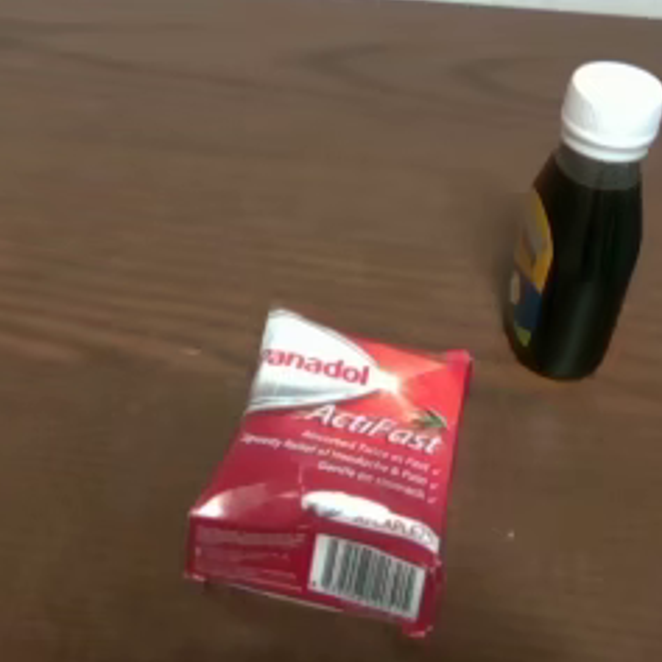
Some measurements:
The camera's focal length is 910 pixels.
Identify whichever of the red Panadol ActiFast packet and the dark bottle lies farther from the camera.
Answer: the dark bottle
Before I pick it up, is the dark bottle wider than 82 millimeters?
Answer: no
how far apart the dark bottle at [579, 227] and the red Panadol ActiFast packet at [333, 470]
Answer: roughly 111 millimeters
